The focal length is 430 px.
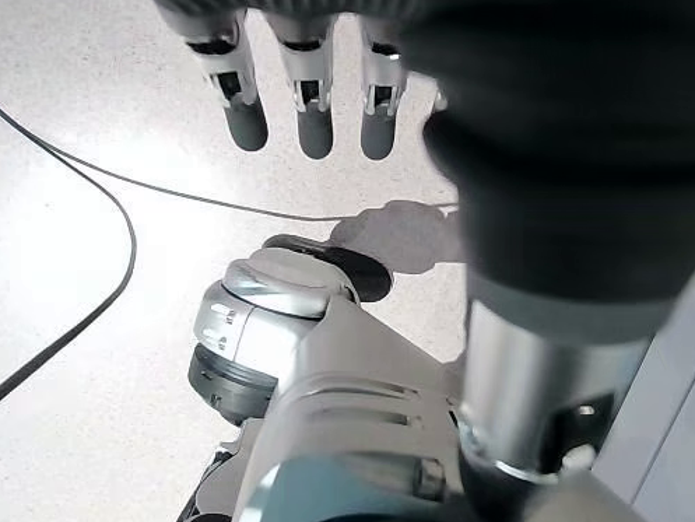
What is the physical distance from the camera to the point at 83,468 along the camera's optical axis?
2.006 ft

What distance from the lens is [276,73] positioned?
59.2 cm

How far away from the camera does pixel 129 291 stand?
1.954 feet

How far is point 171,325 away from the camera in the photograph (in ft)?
1.973

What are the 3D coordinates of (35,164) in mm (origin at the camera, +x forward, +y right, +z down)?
(570, -419, -129)

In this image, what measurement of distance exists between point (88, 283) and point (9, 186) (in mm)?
164

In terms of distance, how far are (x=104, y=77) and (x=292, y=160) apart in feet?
0.860

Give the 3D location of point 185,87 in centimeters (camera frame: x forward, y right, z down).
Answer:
(56.2, -21.3, -22.6)

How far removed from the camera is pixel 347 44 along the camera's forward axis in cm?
63.5

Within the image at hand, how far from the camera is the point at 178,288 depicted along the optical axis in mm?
602

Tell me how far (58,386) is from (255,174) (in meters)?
0.413

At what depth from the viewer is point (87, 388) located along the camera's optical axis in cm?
60.0

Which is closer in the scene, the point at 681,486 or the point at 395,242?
the point at 681,486

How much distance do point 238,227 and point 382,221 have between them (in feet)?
0.724

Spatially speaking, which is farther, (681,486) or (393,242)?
(393,242)

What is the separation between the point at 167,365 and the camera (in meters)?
0.601

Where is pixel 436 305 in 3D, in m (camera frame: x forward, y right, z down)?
(0.694, 0.145, 0.074)

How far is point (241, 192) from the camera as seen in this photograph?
1.919 feet

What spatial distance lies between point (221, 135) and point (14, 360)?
1.413 feet

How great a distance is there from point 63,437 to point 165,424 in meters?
0.149
